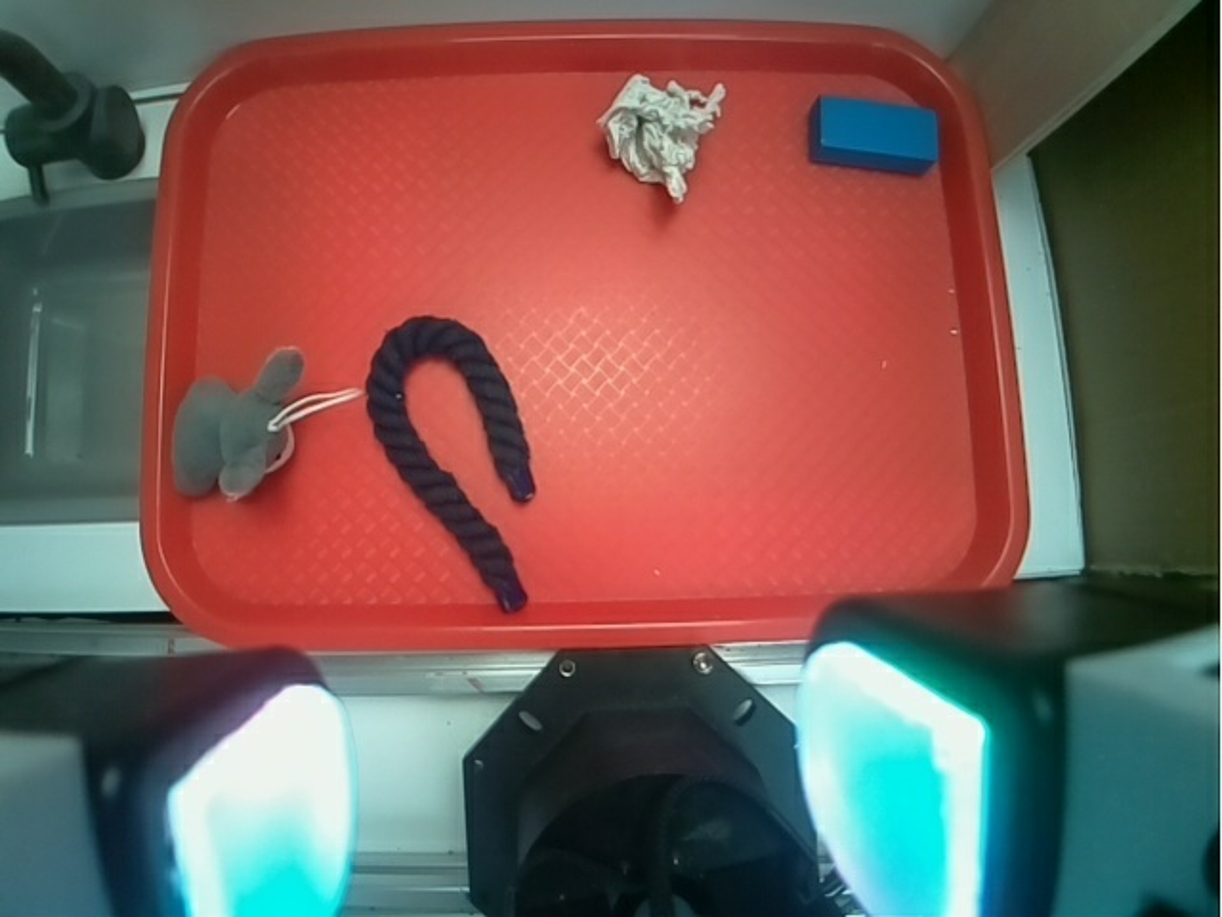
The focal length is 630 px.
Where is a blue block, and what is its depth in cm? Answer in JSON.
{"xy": [873, 134], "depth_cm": 29.8}
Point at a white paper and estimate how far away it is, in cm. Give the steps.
Location: (657, 127)
Opposite edges: (634, 176), (673, 81)
Apparent span = √((673 - 634)² + (176 - 81)²) = 103 px
Actual span ≈ 5.1 cm
Distance from the camera = focal length · actual span / apparent span = 630 · 5.1 / 103 = 31.2 cm
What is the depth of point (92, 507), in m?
0.299
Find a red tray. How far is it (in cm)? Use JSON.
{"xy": [974, 383], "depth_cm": 29.7}
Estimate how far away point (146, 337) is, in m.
0.306
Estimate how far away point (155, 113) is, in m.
0.319
